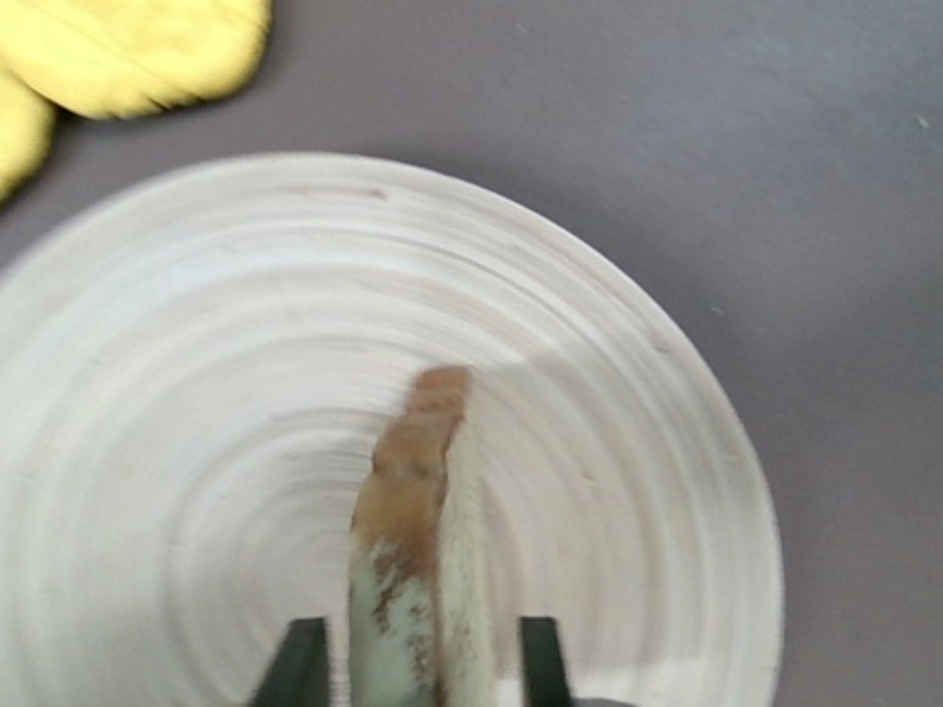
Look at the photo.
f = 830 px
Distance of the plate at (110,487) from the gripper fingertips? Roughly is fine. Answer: around 0.18 m
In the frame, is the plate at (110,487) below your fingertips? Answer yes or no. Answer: no
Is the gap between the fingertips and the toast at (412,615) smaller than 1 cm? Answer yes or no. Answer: no
